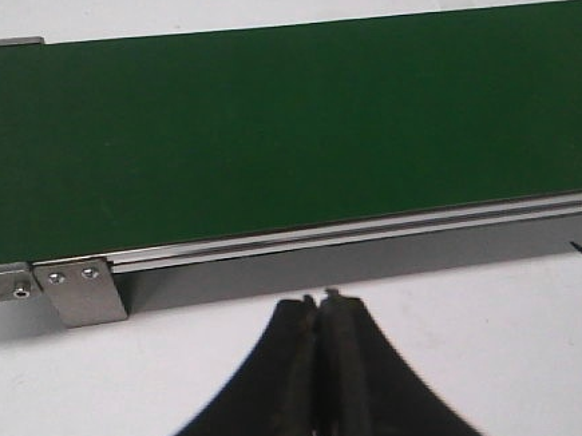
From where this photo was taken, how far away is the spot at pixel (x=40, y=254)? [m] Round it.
0.32

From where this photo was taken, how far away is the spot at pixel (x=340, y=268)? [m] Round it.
0.40

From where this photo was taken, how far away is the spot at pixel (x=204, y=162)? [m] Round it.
0.35

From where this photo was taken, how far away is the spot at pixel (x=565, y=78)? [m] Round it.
0.39

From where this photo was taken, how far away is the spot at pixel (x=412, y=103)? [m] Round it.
0.38

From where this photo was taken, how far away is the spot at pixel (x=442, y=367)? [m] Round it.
0.37

